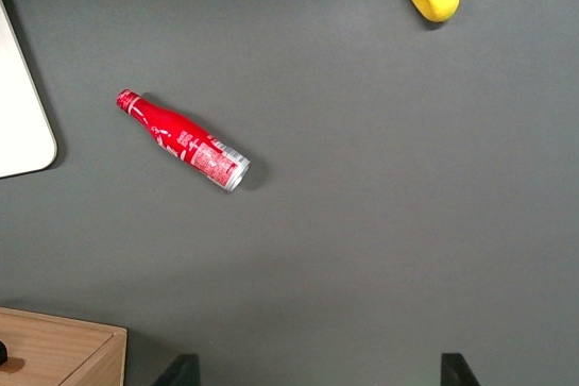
Prompt: Would you mind estimating how wide the coke bottle is?
Response: 50 millimetres

Prompt: What's the camera depth reading for the coke bottle?
Response: 542 millimetres

Prompt: The coke bottle — how long is it?
Response: 197 millimetres

